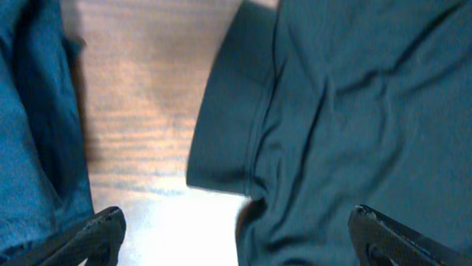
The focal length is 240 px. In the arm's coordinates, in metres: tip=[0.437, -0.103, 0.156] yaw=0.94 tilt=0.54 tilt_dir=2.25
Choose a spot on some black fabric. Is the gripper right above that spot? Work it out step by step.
Black fabric: pixel (333, 131)
Spot straight below the gripper: (213, 174)
Gap right in the picture ≈ 0.136 m
Gap up in the picture ≈ 0.047 m
Picture right, in the arm's axes = (cos(yaw), sin(yaw)) = (cos(0.94), sin(0.94)) = (0.590, 0.808)
Picture up, in the arm's axes = (-sin(yaw), cos(yaw)) = (-0.808, 0.590)
Move = gap right × picture right + gap up × picture up = 0.136 × (0.590, 0.808) + 0.047 × (-0.808, 0.590) = (0.042, 0.138) m
Goal = tip + move = (0.437, -0.103) + (0.042, 0.138) = (0.479, 0.035) m
Length of the move = √(0.042² + 0.138²) = 0.144 m
Lined up (within 0.02 m)? 0.144 ≥ 0.02, so no
